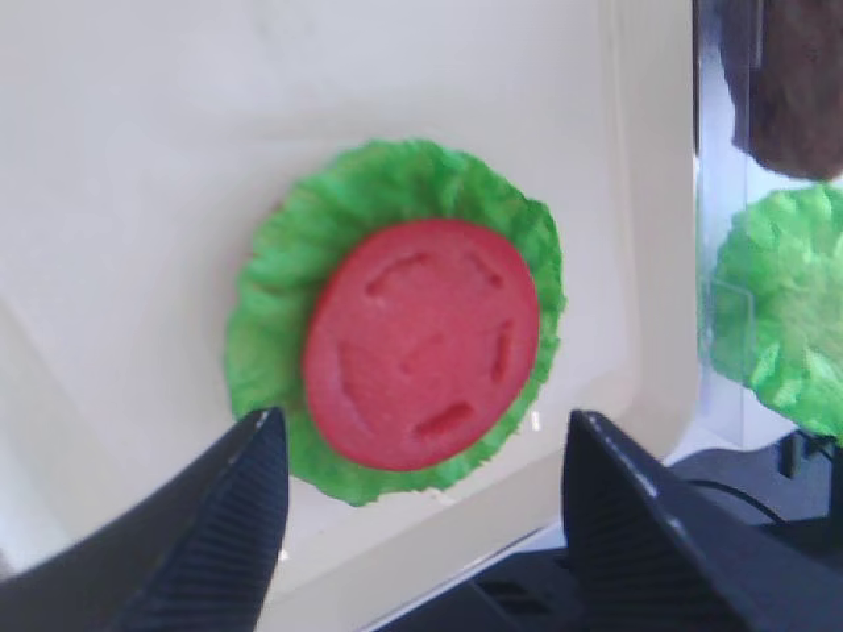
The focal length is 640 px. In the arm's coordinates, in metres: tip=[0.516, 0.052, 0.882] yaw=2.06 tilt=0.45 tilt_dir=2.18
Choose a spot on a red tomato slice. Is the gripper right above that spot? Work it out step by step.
Red tomato slice: at (423, 336)
Where the gripper would land: (317, 316)
Gap right in the image ≈ 0.030 m
Gap up in the image ≈ -0.009 m
Image right, in the arm's axes = (cos(yaw), sin(yaw)) = (cos(2.06), sin(2.06)) = (-0.470, 0.883)
Image up, in the arm's axes = (-sin(yaw), cos(yaw)) = (-0.883, -0.470)
Move = gap right × image right + gap up × image up = 0.030 × (-0.470, 0.883) + (-0.009) × (-0.883, -0.470) = (-0.006, 0.031) m
New position = tip + move = (0.516, 0.052) + (-0.006, 0.031) = (0.510, 0.083) m
Distance to move = √((-0.006)² + 0.031²) = 0.032 m
Lined up (within 0.02 m)? 0.032 ≥ 0.02, so no
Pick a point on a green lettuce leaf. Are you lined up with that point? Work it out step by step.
Green lettuce leaf: at (378, 184)
Where the gripper would land: (317, 316)
Gap right in the image ≈ 0.022 m
Gap up in the image ≈ 0.035 m
Image right, in the arm's axes = (cos(yaw), sin(yaw)) = (cos(2.06), sin(2.06)) = (-0.470, 0.883)
Image up, in the arm's axes = (-sin(yaw), cos(yaw)) = (-0.883, -0.470)
Move = gap right × image right + gap up × image up = 0.022 × (-0.470, 0.883) + 0.035 × (-0.883, -0.470) = (-0.041, 0.003) m
New position = tip + move = (0.516, 0.052) + (-0.041, 0.003) = (0.475, 0.055) m
Distance to move = √((-0.041)² + 0.003²) = 0.041 m
Lined up (within 0.02 m)? 0.041 ≥ 0.02, so no
